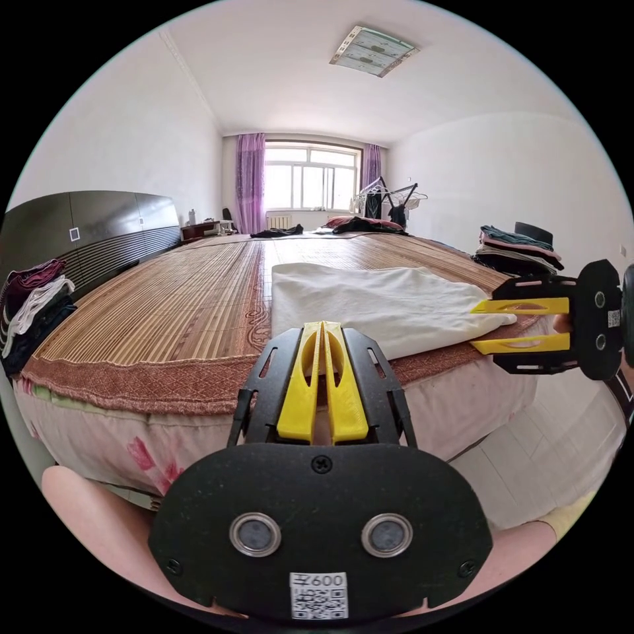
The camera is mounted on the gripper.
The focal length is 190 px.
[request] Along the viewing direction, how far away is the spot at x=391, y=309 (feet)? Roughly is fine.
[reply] Approximately 1 ft.
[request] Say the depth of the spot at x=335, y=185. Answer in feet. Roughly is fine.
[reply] Approximately 16 ft.
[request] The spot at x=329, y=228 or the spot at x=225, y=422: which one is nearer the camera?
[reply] The spot at x=225, y=422.
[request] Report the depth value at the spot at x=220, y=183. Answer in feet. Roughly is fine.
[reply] Approximately 13 ft.
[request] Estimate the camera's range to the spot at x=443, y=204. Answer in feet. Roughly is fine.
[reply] Approximately 10 ft.
